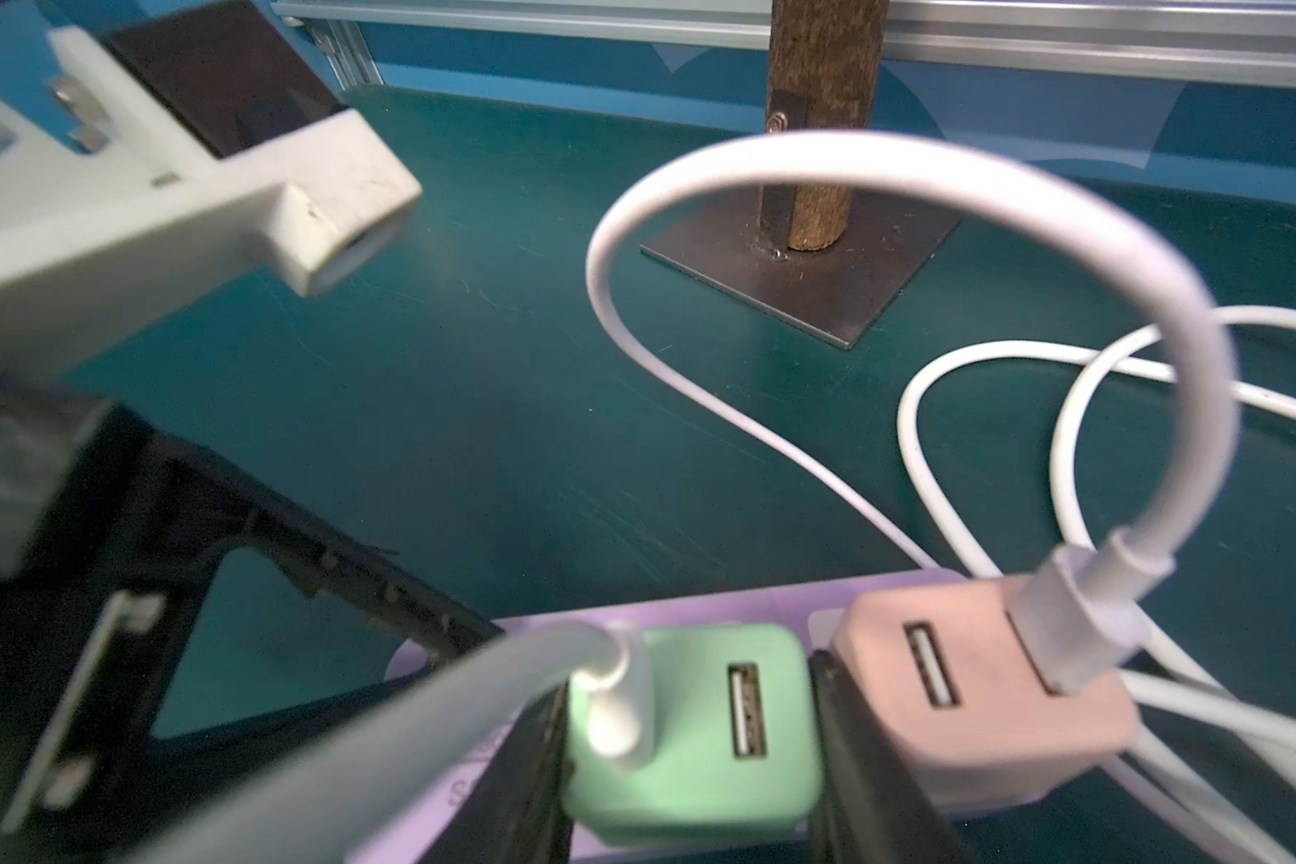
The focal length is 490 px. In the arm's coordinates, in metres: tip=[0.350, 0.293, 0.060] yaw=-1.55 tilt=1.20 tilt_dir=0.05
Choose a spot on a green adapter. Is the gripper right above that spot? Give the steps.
Green adapter: pixel (709, 742)
Going straight down, the gripper lands at: (709, 694)
Offset right in the picture ≈ 0.001 m
Offset up in the picture ≈ -0.010 m
Picture right, in the arm's axes = (cos(yaw), sin(yaw)) = (cos(-1.55), sin(-1.55)) = (0.021, -1.000)
Picture up, in the arm's axes = (-sin(yaw), cos(yaw)) = (1.000, 0.021)
Move = offset right × picture right + offset up × picture up = 0.001 × (0.021, -1.000) + (-0.010) × (1.000, 0.021) = (-0.010, -0.001) m
New position = tip + move = (0.350, 0.293) + (-0.010, -0.001) = (0.340, 0.292) m
Distance to move = √((-0.010)² + (-0.001)²) = 0.010 m
Lined up (within 0.02 m)? 0.010 < 0.02, so yes
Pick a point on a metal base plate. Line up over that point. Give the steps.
Metal base plate: pixel (800, 281)
Going straight down, the gripper lands at: (709, 694)
Offset right in the picture ≈ 0.053 m
Offset up in the picture ≈ 0.201 m
Picture right, in the arm's axes = (cos(yaw), sin(yaw)) = (cos(-1.55), sin(-1.55)) = (0.021, -1.000)
Picture up, in the arm's axes = (-sin(yaw), cos(yaw)) = (1.000, 0.021)
Move = offset right × picture right + offset up × picture up = 0.053 × (0.021, -1.000) + 0.201 × (1.000, 0.021) = (0.202, -0.049) m
New position = tip + move = (0.350, 0.293) + (0.202, -0.049) = (0.552, 0.244) m
Distance to move = √(0.202² + (-0.049)²) = 0.208 m
Lined up before the move (within 0.02 m)? 0.208 ≥ 0.02, so no
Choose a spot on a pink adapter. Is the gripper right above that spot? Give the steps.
Pink adapter: pixel (975, 698)
Going straight down, the gripper lands at: (709, 694)
Offset right in the picture ≈ 0.044 m
Offset up in the picture ≈ -0.004 m
Picture right, in the arm's axes = (cos(yaw), sin(yaw)) = (cos(-1.55), sin(-1.55)) = (0.021, -1.000)
Picture up, in the arm's axes = (-sin(yaw), cos(yaw)) = (1.000, 0.021)
Move = offset right × picture right + offset up × picture up = 0.044 × (0.021, -1.000) + (-0.004) × (1.000, 0.021) = (-0.003, -0.044) m
New position = tip + move = (0.350, 0.293) + (-0.003, -0.044) = (0.347, 0.249) m
Distance to move = √((-0.003)² + (-0.044)²) = 0.044 m
Lined up (within 0.02 m)? 0.044 ≥ 0.02, so no
